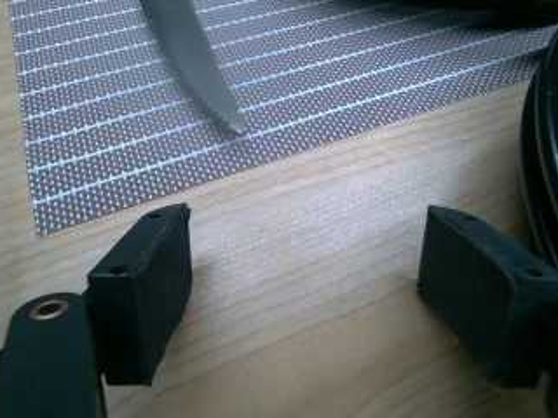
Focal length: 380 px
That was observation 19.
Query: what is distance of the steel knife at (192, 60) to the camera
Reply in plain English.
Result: About 0.140 m from the camera.
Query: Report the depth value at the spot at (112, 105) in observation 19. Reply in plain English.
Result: The spot at (112, 105) in observation 19 sits about 0.136 m away.
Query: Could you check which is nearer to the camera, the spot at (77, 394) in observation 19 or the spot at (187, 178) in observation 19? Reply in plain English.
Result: The spot at (77, 394) in observation 19 is closer to the camera.
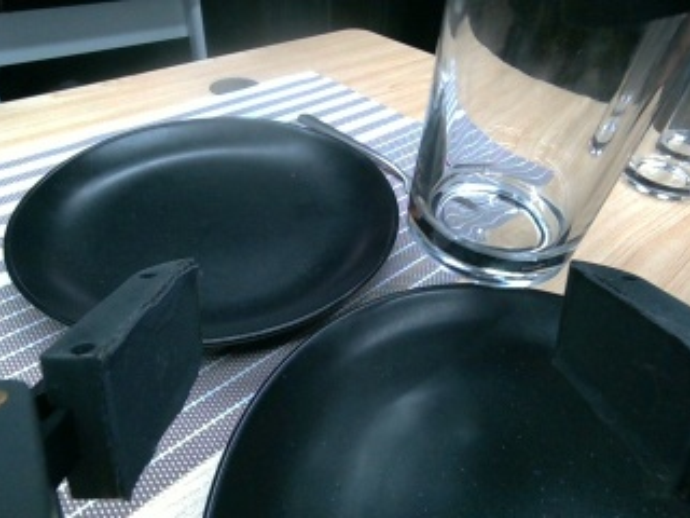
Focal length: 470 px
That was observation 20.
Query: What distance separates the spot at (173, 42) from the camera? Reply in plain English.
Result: Maybe 2.015 m.
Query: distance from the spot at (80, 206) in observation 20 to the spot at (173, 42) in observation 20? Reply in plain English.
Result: Looks like 2.054 m.
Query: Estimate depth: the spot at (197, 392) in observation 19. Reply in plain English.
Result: 0.090 m, roughly.
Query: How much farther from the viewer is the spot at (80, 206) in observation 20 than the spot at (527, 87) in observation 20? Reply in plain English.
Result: Just about 0.163 m.
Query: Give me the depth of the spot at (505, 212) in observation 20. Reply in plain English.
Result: I'd say 0.134 m.
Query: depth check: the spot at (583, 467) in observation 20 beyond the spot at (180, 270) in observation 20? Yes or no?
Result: Yes
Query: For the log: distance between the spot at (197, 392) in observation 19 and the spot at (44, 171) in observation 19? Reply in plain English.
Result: My estimate is 0.085 m.
